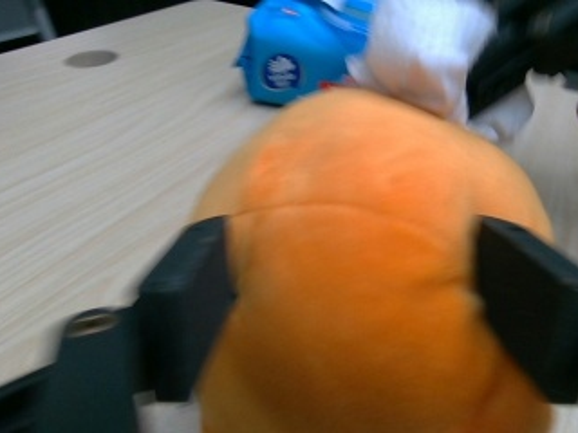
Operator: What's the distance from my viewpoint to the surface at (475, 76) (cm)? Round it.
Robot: around 14 cm
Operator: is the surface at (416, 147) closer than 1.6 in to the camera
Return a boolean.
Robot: false
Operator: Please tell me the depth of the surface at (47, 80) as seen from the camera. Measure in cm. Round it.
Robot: around 38 cm
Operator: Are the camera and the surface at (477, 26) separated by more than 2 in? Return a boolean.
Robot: true
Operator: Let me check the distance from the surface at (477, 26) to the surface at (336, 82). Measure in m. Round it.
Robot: around 0.18 m
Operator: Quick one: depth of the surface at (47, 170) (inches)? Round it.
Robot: around 11 in
